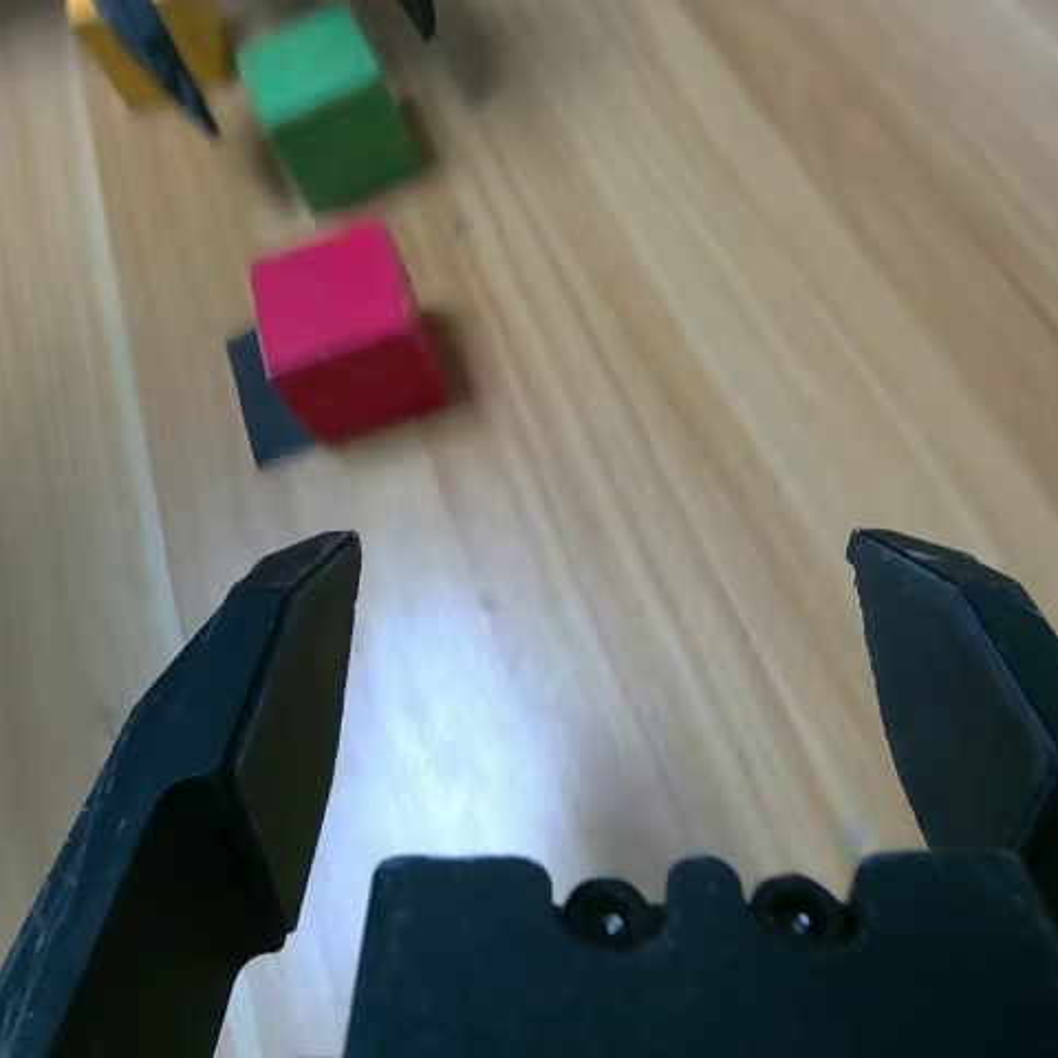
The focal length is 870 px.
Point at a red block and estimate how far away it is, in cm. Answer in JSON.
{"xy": [344, 331], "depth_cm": 21.1}
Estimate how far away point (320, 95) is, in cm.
24.7
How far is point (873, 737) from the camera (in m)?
0.187
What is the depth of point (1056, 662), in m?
0.086
